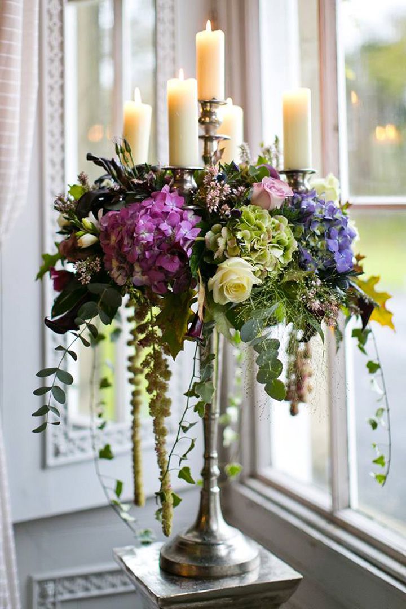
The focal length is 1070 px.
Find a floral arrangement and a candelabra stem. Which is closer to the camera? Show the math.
Floral arrangement: at (204, 283), depth ≈ 141.6 cm
Candelabra stem: at (211, 524), depth ≈ 159.4 cm
Depths: 141.6 < 159.4
Answer: floral arrangement
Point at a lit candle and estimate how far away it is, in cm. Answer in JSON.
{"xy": [182, 122], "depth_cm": 145.5}
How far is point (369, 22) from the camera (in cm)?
174.8
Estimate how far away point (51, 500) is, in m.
1.87
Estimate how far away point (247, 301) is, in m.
1.40
